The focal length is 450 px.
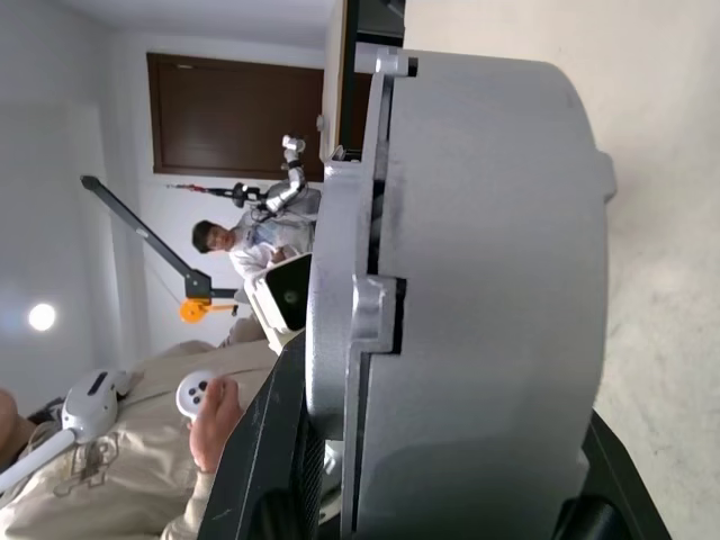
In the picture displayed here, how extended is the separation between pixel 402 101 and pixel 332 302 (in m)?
0.031

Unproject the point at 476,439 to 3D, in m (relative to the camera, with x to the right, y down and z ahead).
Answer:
(0.015, 0.022, 0.057)

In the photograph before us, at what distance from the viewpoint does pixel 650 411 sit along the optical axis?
193 mm

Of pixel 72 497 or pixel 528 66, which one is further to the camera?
pixel 72 497

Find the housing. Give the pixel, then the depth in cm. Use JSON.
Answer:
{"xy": [484, 282], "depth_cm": 5.7}

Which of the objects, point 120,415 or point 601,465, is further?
point 120,415

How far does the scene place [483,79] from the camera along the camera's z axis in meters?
0.067

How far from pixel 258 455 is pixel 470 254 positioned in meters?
0.041

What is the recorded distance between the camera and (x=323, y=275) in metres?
0.065

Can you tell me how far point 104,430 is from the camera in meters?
0.679

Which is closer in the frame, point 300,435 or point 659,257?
point 300,435

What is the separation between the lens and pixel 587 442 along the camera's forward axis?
0.068 m

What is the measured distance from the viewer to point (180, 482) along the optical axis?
0.651m

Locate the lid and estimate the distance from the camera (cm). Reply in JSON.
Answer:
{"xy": [342, 314], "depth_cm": 6.4}

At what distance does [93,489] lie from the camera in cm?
61.1

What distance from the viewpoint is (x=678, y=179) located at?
0.189 m

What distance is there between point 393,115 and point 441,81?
0.034 ft

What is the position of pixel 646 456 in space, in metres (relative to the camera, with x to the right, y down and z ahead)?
(0.126, 0.083, 0.195)

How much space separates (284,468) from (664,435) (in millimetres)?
190
